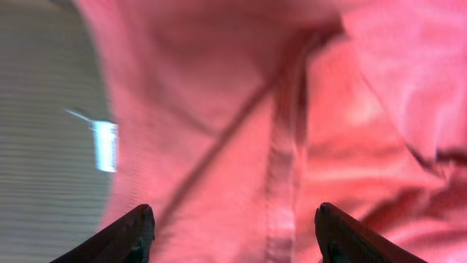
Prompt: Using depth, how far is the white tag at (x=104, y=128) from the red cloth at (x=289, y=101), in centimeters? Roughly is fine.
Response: 12

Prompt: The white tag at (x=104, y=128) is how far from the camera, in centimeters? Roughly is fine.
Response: 14

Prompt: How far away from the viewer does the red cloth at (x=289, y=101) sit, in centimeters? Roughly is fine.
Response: 15

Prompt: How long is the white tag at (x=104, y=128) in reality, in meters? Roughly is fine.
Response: 0.03

